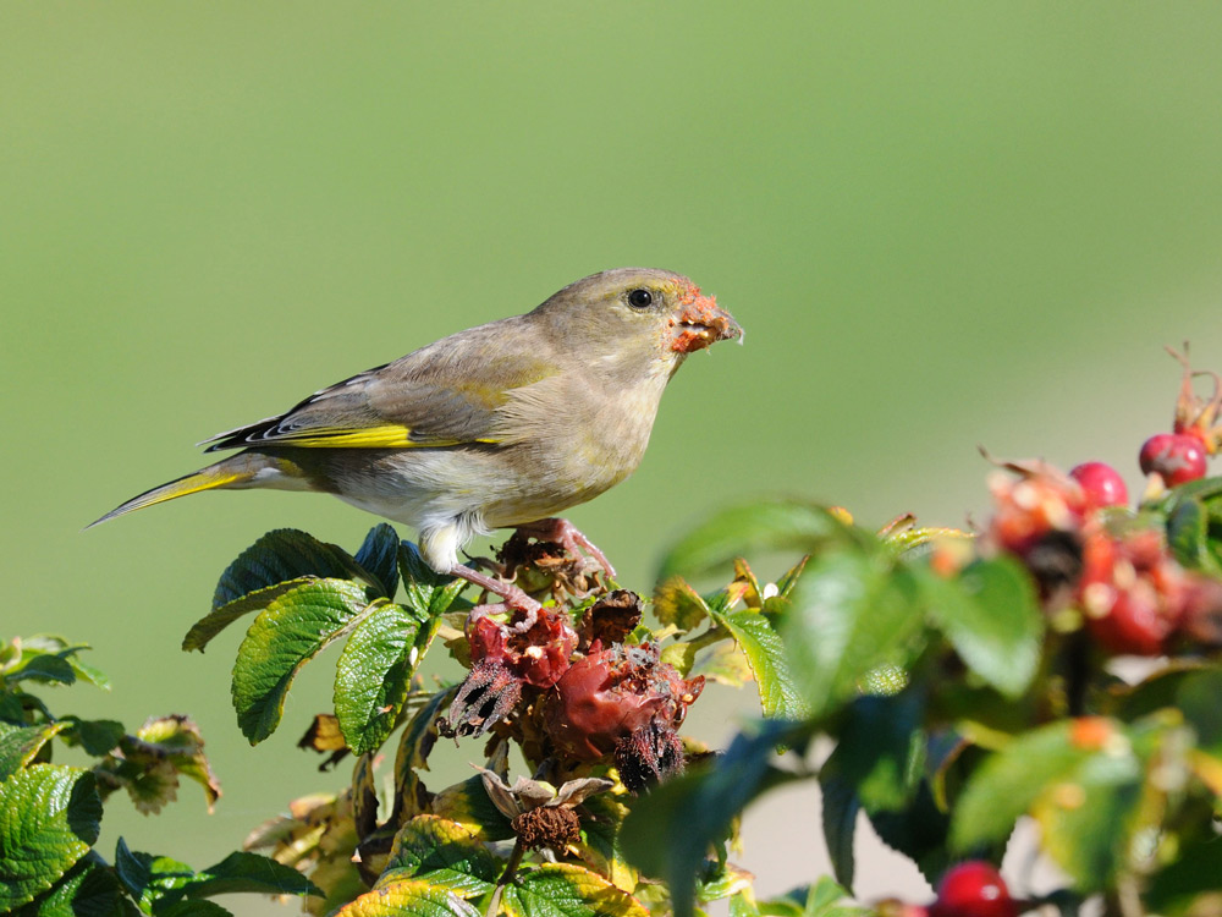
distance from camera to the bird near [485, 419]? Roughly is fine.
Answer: 43 centimetres
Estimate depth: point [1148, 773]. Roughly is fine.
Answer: 20 centimetres
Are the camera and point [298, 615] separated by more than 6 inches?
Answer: yep
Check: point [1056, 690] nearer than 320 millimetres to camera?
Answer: yep
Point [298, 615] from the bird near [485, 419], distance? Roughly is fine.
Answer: 15 centimetres
